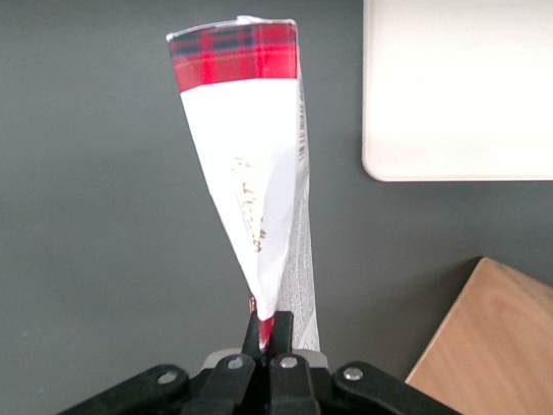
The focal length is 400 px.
Q1. Which sits closer to the camera, the surface at x=62, y=108 or the box @ x=248, y=156, in this frame?
A1. The box @ x=248, y=156 is closer.

Q2. Please tell me the depth of the surface at x=174, y=292 as seen from the camera.
A2. Estimated at 627 mm.

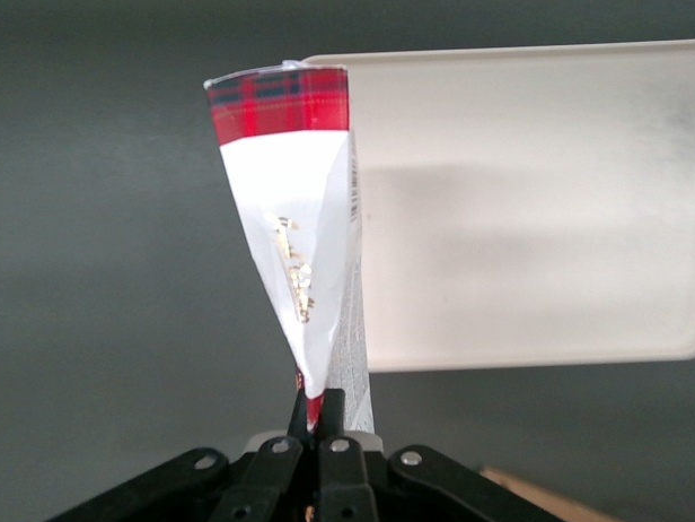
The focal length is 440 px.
Q3. Which sits closer to the camera, the box @ x=292, y=216 or the cream tray @ x=527, y=206, in this frame?
A3. The box is closer.

Q4. Please tell me the depth of the surface at x=331, y=302 as seen from the camera.
A4. Estimated at 132 mm.

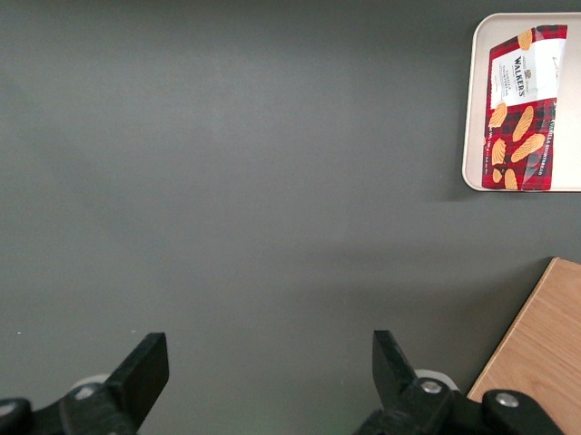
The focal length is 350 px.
Q5. Which sits closer to the camera, the surface at x=182, y=172 or the surface at x=535, y=71, in this frame?
A5. The surface at x=535, y=71 is closer.

Q6. Please tell me the depth of the tray @ x=472, y=109 as seen from the camera.
A6. Estimated at 552 mm.

